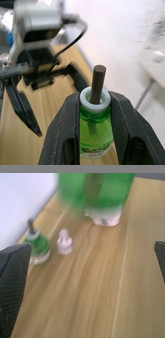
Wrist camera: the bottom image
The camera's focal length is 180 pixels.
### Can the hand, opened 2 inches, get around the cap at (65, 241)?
Yes

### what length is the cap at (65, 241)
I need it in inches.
Probably 1.7 inches.

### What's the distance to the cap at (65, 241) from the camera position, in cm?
Roughly 30.2 centimeters.

